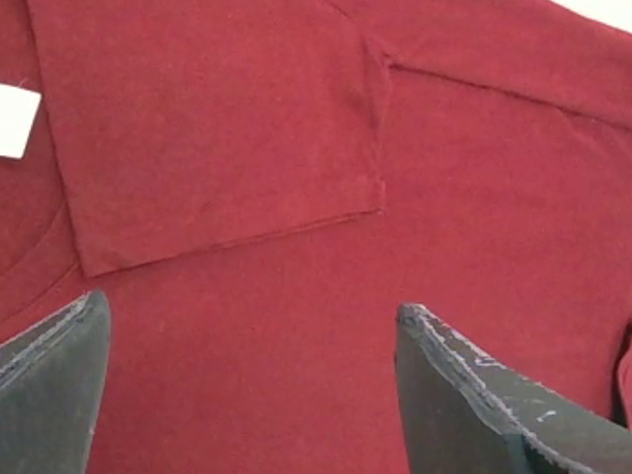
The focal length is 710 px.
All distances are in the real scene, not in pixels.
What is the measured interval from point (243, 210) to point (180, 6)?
0.356 ft

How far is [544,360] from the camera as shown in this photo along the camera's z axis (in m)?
0.512

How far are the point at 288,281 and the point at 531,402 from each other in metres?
0.297

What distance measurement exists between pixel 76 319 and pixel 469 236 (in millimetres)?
377

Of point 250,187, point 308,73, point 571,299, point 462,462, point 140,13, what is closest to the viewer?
point 462,462

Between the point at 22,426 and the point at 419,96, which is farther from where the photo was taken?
the point at 419,96

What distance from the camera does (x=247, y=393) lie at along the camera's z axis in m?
0.368

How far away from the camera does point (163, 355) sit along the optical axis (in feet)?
1.120

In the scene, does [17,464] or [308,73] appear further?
[308,73]

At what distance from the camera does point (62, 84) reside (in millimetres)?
315

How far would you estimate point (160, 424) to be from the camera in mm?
338

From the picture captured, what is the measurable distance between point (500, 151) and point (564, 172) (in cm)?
7.2

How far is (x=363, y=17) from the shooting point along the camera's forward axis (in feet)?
1.399

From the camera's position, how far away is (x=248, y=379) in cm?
36.9

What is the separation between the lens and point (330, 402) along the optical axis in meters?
0.399

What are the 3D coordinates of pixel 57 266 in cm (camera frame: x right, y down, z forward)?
(-11.6, 1.3, 31.2)

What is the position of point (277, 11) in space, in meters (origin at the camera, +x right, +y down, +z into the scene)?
(-0.021, -0.124, 0.389)

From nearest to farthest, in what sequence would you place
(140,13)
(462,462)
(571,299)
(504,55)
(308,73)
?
(462,462) < (140,13) < (308,73) < (504,55) < (571,299)

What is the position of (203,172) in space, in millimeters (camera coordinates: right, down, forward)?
(-57, -33, 357)

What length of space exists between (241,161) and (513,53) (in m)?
0.243

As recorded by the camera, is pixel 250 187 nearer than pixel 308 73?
Yes

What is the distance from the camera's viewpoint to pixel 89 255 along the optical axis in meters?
0.317

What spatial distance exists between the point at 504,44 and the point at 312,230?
0.216 meters
